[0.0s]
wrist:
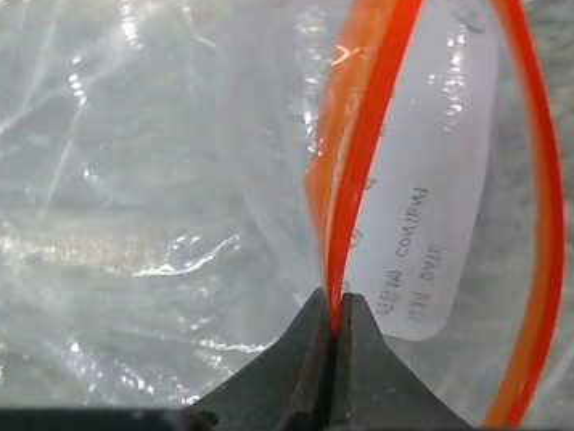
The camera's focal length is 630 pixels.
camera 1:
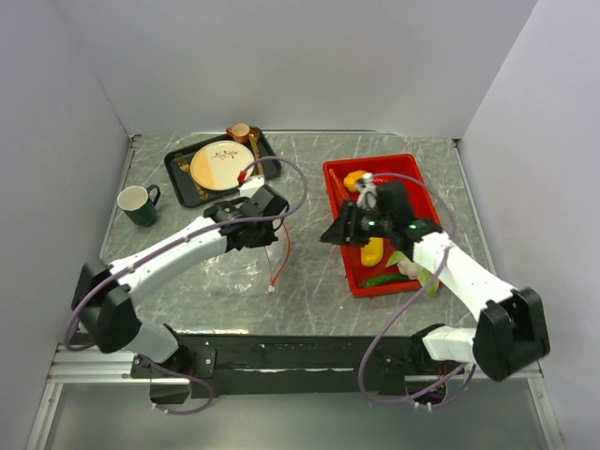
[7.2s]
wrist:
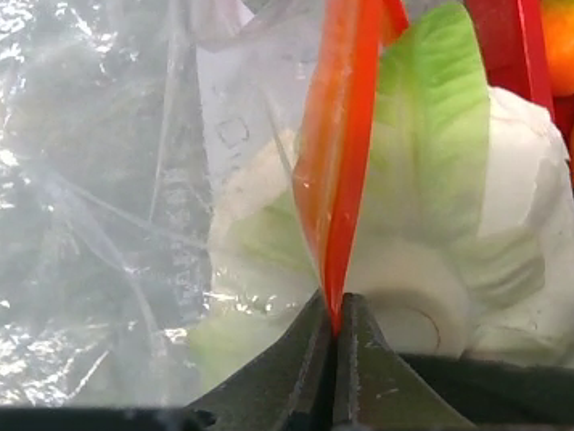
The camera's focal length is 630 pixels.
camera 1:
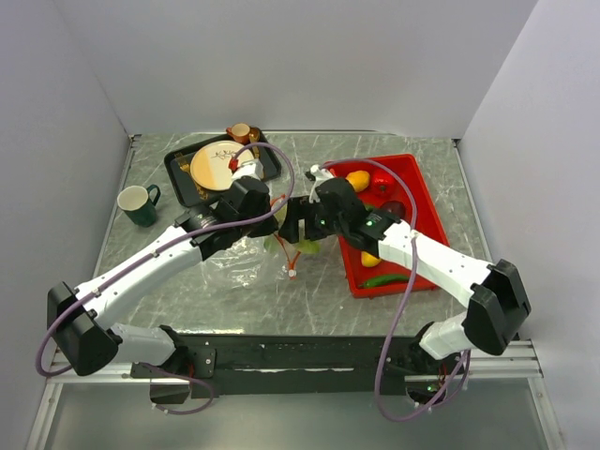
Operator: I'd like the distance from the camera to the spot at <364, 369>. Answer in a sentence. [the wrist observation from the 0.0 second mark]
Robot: The spot at <364, 369> sits 9.4 centimeters from the camera.
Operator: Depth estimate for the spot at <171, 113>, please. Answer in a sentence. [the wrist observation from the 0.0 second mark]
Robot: The photo places the spot at <171, 113> at a depth of 27.8 centimeters.
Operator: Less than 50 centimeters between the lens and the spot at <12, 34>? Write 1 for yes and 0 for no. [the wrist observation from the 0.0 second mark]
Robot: 1
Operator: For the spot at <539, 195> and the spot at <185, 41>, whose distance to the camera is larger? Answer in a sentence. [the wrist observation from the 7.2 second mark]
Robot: Of the spot at <539, 195> and the spot at <185, 41>, the one farther from the camera is the spot at <185, 41>.
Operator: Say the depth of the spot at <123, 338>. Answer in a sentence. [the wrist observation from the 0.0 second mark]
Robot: The spot at <123, 338> has a depth from the camera of 29.8 centimeters.
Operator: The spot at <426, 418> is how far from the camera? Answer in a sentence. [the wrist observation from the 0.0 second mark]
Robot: Relative to the camera, the spot at <426, 418> sits at a depth of 7.6 centimeters.
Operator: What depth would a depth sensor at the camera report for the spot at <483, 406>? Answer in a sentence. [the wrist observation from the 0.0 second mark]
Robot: The depth of the spot at <483, 406> is 31.0 centimeters.
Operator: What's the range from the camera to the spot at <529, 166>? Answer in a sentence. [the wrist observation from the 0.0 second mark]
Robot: From the look of it, the spot at <529, 166> is 28.5 centimeters from the camera.
